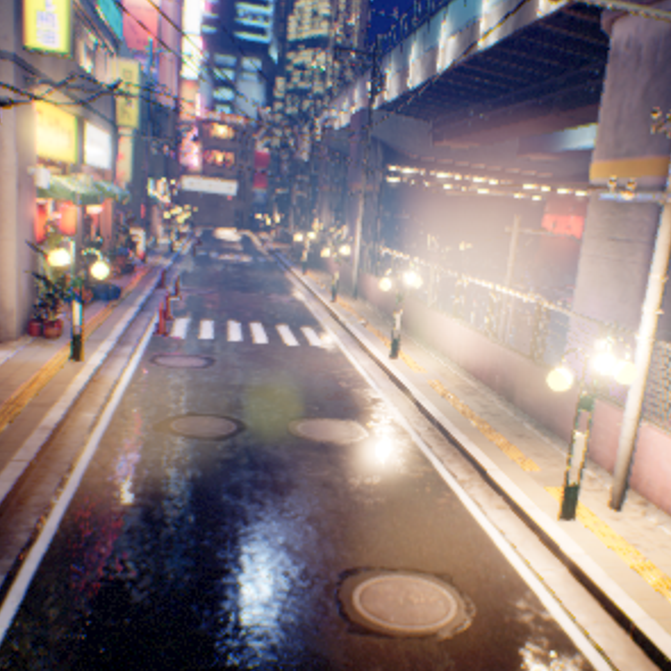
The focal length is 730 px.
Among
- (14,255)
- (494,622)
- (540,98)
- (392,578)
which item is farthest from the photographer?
(540,98)

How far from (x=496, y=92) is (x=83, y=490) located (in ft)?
91.3

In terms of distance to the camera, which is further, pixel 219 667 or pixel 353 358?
pixel 353 358

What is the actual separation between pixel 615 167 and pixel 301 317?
13.3m

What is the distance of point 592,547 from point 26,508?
6.62 metres

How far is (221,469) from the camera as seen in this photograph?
10.4 metres

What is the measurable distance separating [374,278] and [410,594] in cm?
2271

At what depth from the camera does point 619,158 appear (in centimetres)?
1423

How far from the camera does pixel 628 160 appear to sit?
45.6ft

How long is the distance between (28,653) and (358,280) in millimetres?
26955

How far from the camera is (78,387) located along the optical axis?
13.3 m

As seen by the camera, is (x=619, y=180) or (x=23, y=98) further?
(x=23, y=98)

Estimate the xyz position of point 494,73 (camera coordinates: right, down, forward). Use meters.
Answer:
(6.26, -9.96, 28.30)

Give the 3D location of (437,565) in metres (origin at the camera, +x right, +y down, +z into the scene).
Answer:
(1.17, 2.61, 7.94)

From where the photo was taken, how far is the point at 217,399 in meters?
14.1

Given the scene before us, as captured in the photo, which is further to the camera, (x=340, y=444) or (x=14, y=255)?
(x=14, y=255)

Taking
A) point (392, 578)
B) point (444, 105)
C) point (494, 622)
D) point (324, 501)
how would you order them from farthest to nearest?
point (444, 105) > point (324, 501) > point (392, 578) > point (494, 622)

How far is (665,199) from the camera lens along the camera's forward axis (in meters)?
8.61

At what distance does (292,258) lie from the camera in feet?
165

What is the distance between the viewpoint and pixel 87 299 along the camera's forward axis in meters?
22.4

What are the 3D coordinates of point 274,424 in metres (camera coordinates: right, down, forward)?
(-1.01, 1.60, 12.81)

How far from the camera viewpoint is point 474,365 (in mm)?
17051

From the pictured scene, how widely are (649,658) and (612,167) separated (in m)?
10.7
